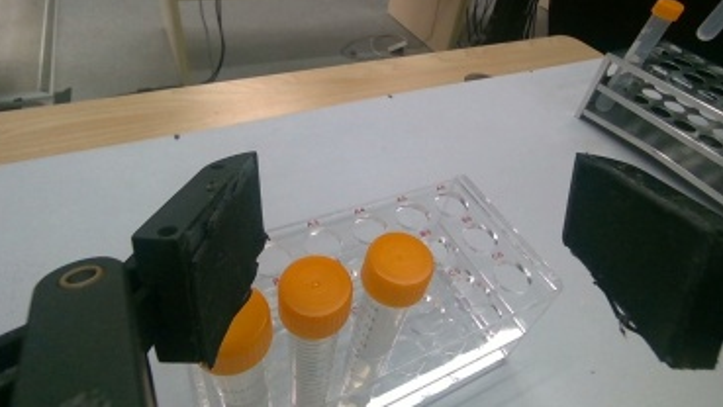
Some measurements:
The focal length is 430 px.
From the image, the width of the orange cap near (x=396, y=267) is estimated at 1.9 cm.
